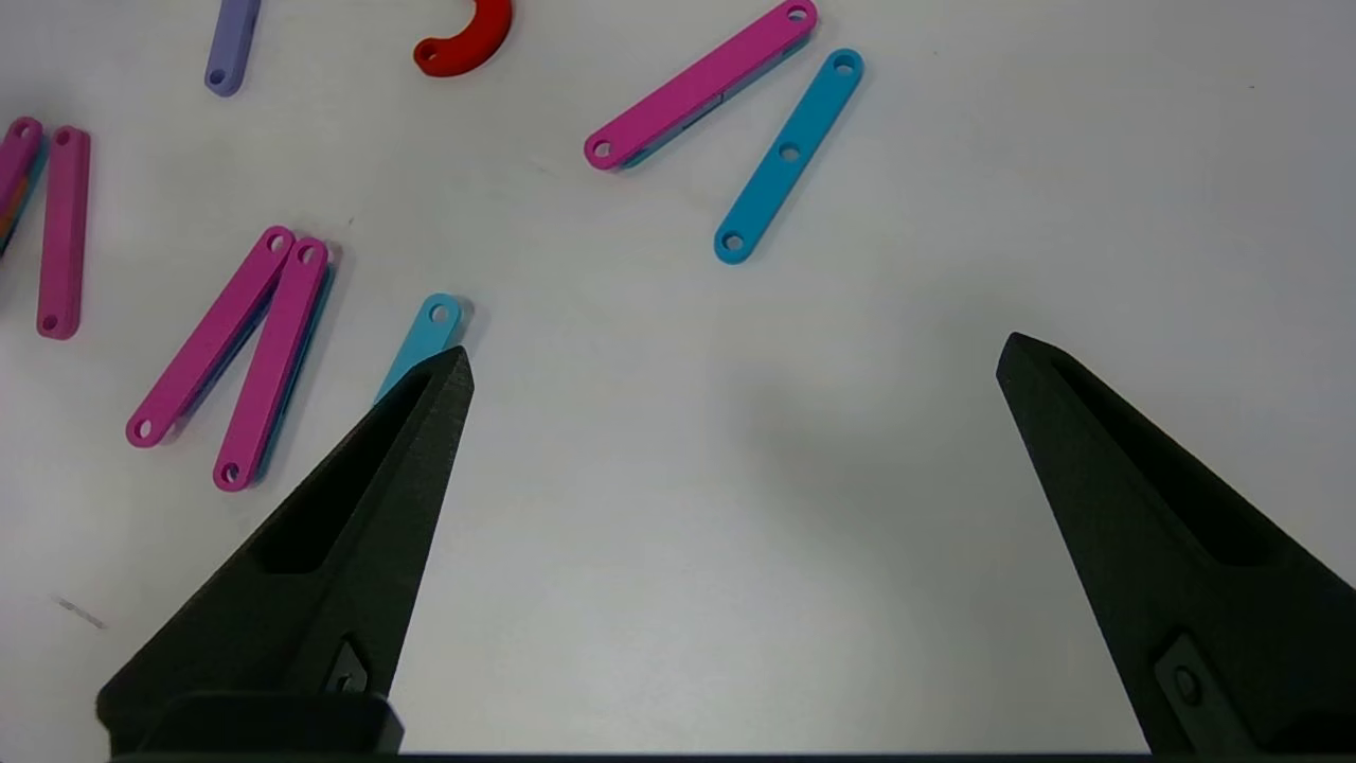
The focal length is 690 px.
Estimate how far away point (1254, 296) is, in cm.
27.9
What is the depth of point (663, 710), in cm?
28.0
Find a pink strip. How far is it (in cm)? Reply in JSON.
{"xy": [68, 165], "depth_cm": 38.8}
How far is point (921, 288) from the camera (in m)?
0.30
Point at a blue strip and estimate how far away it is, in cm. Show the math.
Pixel: (831, 91)
Edge pixels: (722, 260), (856, 52)
Size in the image = sqrt((856 - 722)^2 + (260 - 52)^2) = 247 px
Physical size ≈ 12.0 cm
Distance from the camera = focal length * physical size / size in the image = 690 * 12.0 / 247 = 33.5 cm
